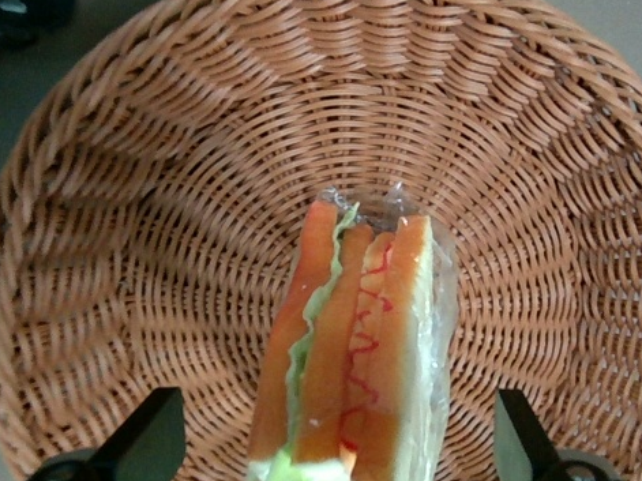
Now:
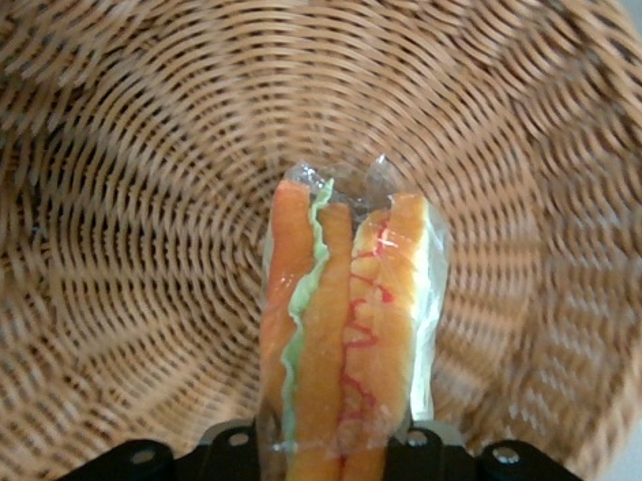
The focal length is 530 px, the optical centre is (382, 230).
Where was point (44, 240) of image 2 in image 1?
[129, 293]
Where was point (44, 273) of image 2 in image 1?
[126, 322]
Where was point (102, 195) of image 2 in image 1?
[185, 255]
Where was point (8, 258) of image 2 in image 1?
[99, 309]
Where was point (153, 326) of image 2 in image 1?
[221, 373]
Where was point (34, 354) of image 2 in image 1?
[115, 397]
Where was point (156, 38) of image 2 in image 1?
[242, 118]
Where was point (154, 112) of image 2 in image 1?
[237, 183]
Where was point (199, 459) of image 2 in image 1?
on the gripper
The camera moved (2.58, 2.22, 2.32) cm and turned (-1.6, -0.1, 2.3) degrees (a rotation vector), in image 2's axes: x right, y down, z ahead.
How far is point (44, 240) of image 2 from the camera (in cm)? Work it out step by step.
Same point in image 1: (129, 293)
Lens distortion: small
With the camera's turn undone = (129, 293) rotated by (1.6, 0.1, -2.3) degrees = (133, 288)
Shift in x = 133 - 44 = 89 px
Pixels from centre = 133 - 382 = -249 px
Depth = (focal length * move right - pixels from centre * move ahead) / shift = (530 * 2.58 - (-249) * 2.32) / 89 = (1367.4 - (-577.68)) / 89 = 1945.08 / 89 = 21.9 cm
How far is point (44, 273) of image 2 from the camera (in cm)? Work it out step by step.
Same point in image 1: (126, 322)
Lens distortion: small
With the camera's turn undone = (126, 322) rotated by (1.6, 0.1, -2.3) degrees = (132, 317)
Shift in x = 132 - 44 = 88 px
Pixels from centre = 132 - 382 = -250 px
Depth = (focal length * move right - pixels from centre * move ahead) / shift = (530 * 2.58 - (-250) * 2.32) / 88 = (1367.4 - (-580)) / 88 = 1947.4 / 88 = 22.1 cm
